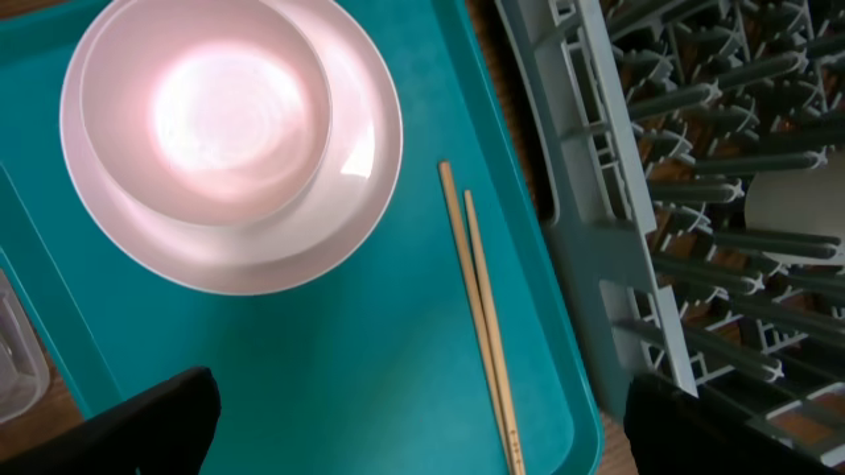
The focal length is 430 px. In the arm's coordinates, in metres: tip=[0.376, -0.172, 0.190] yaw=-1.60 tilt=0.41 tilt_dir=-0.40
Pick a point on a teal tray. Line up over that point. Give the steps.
Teal tray: pixel (341, 358)
Where the gripper would land: (376, 267)
Error right in the picture ~ -0.023 m
Error up in the picture ~ -0.062 m
Picture right, in the arm's axes = (cos(yaw), sin(yaw)) = (cos(-1.60), sin(-1.60)) = (-0.029, -1.000)
Picture up, in the arm's axes = (-sin(yaw), cos(yaw)) = (1.000, -0.029)
Move = error right * picture right + error up * picture up = -0.023 * (-0.029, -1.000) + (-0.062) * (1.000, -0.029) = (-0.061, 0.025) m
Goal = tip + move = (0.376, -0.172) + (-0.061, 0.025) = (0.315, -0.147) m
Distance to move = sqrt((-0.061)**2 + 0.025**2) = 0.066 m
Lined up already (within 0.02 m)? 0.066 >= 0.02, so no
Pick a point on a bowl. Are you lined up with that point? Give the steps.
Bowl: pixel (206, 99)
Where the gripper would land: (376, 267)
Error right in the picture ~ -0.100 m
Error up in the picture ~ 0.101 m
Picture right, in the arm's axes = (cos(yaw), sin(yaw)) = (cos(-1.60), sin(-1.60)) = (-0.029, -1.000)
Picture up, in the arm's axes = (-sin(yaw), cos(yaw)) = (1.000, -0.029)
Move = error right * picture right + error up * picture up = -0.100 * (-0.029, -1.000) + 0.101 * (1.000, -0.029) = (0.104, 0.097) m
Goal = tip + move = (0.376, -0.172) + (0.104, 0.097) = (0.480, -0.075) m
Distance to move = sqrt(0.104**2 + 0.097**2) = 0.142 m
Lined up (within 0.02 m)? 0.142 >= 0.02, so no
